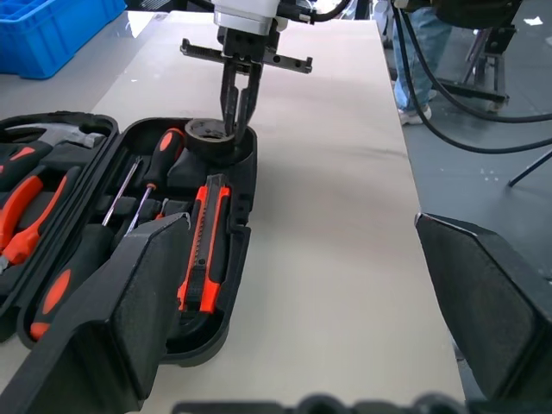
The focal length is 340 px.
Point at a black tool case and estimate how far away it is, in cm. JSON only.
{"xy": [116, 319], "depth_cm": 6.0}
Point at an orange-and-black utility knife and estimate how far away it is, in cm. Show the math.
Pixel: (198, 292)
Edge pixels: (193, 241), (227, 247)
Apparent span = sqrt((227 - 193)^2 + (247 - 241)^2) = 35 px
True span ≈ 2.7 cm
Distance = focal length * true span / apparent span = 340 * 2.7 / 35 = 26.2 cm
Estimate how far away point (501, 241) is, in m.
0.073
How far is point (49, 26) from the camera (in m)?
0.482
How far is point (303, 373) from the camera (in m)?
0.226
